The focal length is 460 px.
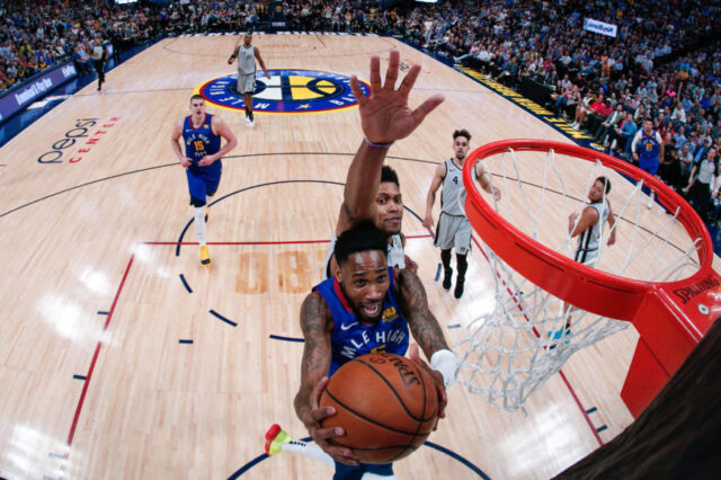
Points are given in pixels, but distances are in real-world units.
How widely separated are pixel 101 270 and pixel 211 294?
142cm

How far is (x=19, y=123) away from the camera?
991cm

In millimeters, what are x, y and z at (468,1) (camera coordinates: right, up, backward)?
(6331, 14021, -26797)

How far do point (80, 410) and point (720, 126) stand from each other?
1111cm

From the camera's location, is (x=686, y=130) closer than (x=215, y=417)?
No

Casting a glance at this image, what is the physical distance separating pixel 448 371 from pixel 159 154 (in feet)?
25.6

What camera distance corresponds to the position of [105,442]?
3424 mm

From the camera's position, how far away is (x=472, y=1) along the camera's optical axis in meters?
26.5

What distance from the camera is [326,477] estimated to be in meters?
3.21

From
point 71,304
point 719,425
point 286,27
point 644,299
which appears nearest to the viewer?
point 719,425

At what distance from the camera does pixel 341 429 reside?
1599 mm

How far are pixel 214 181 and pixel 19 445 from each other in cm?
311

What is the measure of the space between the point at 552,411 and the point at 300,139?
23.1 ft

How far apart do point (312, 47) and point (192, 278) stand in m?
15.8

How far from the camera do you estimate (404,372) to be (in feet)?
5.68

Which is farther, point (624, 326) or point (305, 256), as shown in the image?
point (305, 256)

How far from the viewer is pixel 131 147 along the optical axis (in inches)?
340

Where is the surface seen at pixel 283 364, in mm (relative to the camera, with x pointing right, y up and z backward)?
(-693, -1118, -4090)

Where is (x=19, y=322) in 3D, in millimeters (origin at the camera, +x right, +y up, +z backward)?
(-3388, -823, -4527)

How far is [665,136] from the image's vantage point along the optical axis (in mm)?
8414

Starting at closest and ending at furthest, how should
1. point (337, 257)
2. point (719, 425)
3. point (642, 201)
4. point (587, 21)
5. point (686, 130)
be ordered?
1. point (719, 425)
2. point (337, 257)
3. point (642, 201)
4. point (686, 130)
5. point (587, 21)

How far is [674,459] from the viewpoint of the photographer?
1.26 ft
